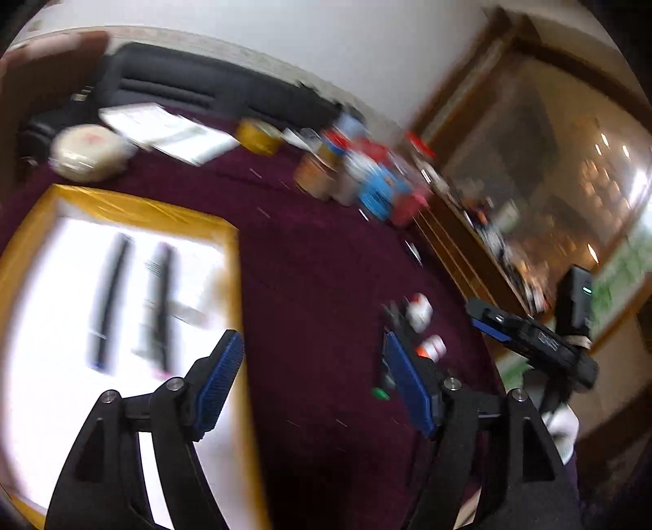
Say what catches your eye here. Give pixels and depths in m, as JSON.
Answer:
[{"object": "maroon tabletop", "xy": [318, 261], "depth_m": 0.379}, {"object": "yellow-rimmed tray", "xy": [135, 208], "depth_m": 0.216}]

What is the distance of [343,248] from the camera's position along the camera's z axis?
442mm

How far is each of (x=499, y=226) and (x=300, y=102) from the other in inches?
51.87

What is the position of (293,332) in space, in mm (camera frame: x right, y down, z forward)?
(-22, 71, 270)

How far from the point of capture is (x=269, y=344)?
0.245 m

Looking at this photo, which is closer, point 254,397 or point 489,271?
point 254,397

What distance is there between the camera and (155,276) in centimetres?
21.1

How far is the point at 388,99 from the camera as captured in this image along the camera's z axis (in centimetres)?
148.0

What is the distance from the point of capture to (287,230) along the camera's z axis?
0.390 metres

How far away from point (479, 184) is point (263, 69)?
1.501 m

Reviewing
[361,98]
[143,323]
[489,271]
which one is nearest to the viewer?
[143,323]

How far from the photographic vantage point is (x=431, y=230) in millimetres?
1211

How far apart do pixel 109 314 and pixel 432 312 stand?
0.517 m

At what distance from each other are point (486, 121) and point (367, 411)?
180.9cm

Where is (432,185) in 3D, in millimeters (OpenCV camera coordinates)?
(303, -212, 568)

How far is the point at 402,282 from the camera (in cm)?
47.6

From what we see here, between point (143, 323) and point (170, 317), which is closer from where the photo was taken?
point (143, 323)

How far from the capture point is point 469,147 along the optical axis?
1.287 meters
